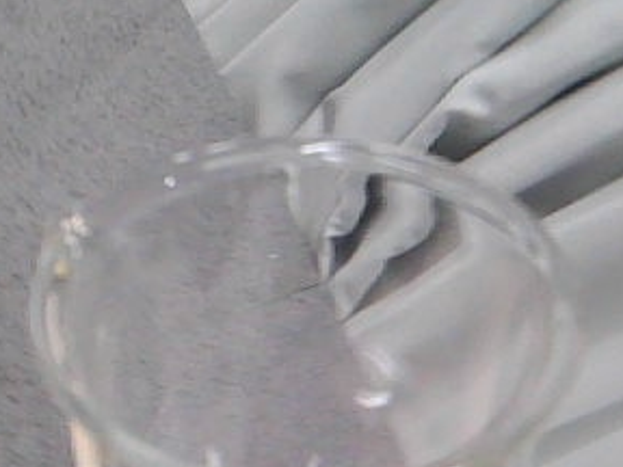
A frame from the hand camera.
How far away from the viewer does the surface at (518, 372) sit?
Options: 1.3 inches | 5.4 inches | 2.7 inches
5.4 inches
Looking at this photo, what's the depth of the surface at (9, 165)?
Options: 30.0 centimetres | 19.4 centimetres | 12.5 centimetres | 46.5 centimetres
46.5 centimetres
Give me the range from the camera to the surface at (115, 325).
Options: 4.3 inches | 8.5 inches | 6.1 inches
4.3 inches
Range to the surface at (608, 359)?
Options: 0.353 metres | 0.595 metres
0.595 metres
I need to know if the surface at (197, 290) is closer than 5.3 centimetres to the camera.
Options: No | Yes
No
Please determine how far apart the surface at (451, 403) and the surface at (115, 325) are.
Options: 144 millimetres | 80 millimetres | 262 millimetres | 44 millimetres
44 millimetres
